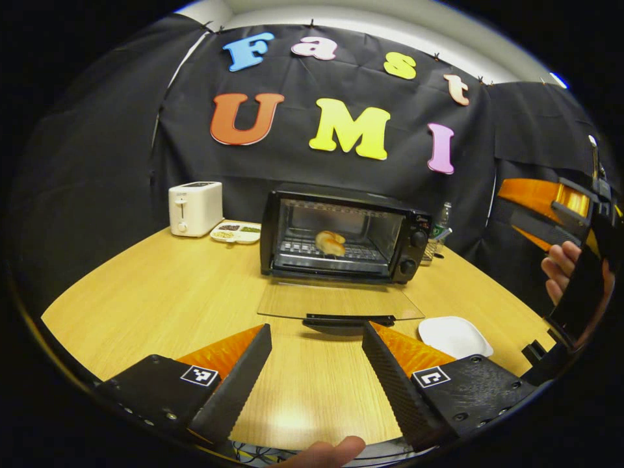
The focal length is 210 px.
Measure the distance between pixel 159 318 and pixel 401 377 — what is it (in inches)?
12.51

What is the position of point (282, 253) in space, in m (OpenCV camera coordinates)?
(-0.059, 0.043, 0.408)

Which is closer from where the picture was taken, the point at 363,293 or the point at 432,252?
the point at 363,293

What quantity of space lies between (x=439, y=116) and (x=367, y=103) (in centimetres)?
39.3

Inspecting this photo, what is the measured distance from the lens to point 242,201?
79.1 cm

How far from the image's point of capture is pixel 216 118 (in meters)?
0.681

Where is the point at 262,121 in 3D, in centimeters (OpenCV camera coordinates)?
(-20.4, -51.7, 71.5)

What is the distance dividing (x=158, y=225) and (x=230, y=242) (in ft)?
1.814

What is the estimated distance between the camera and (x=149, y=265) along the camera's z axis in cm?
35.0

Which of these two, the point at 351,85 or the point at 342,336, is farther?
the point at 351,85

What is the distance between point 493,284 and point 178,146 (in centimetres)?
128.5

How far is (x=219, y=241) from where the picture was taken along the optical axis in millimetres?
530

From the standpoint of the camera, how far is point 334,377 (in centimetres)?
18.3

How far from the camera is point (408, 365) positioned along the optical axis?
77 millimetres

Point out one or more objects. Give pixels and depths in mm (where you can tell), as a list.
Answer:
- toaster (195, 208): 496 mm
- oven (342, 235)

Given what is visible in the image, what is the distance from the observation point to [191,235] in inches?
20.18

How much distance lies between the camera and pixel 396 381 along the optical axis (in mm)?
70

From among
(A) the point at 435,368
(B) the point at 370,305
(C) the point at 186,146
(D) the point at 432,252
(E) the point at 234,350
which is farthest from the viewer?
(C) the point at 186,146
